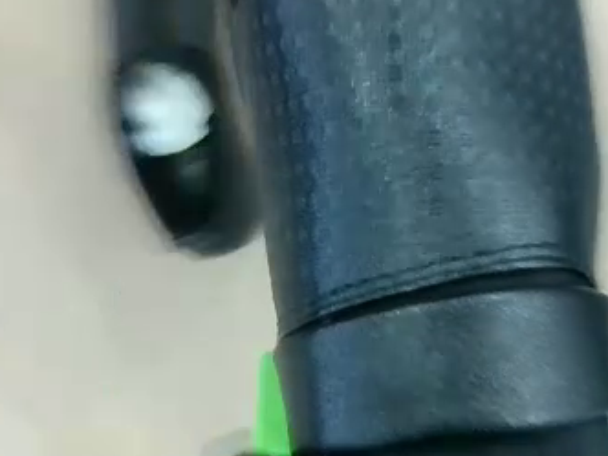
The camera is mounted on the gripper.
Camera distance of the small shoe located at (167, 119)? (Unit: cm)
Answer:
about 37.4 cm
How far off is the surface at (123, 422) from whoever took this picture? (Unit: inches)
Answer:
about 19.7 in
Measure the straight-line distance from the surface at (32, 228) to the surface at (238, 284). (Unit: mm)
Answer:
about 173 mm
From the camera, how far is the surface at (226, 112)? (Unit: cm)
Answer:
about 36.6 cm
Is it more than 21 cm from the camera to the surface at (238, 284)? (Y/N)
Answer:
Y
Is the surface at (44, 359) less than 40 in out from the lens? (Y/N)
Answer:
Y
